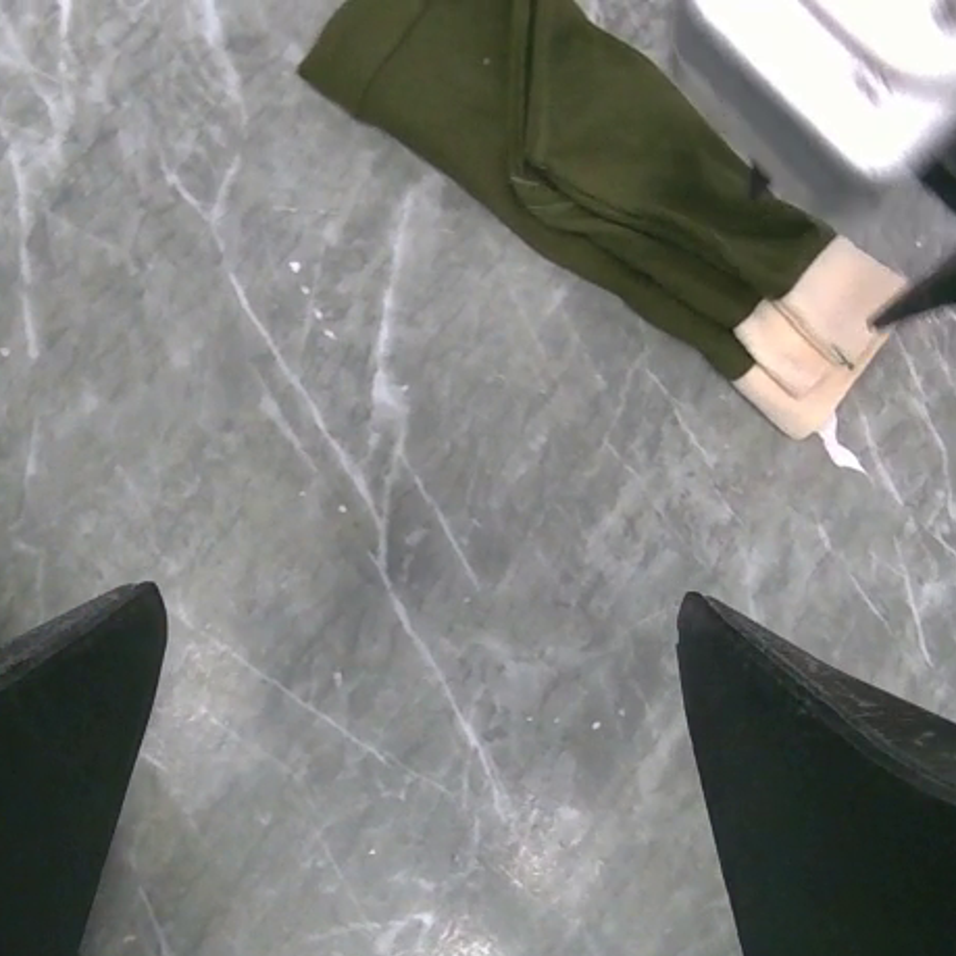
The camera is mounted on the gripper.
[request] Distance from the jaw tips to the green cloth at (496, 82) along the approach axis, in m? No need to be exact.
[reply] 0.27 meters along the approach axis.
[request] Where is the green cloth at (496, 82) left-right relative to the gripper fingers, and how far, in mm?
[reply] About 20 millimeters to the right, I think.
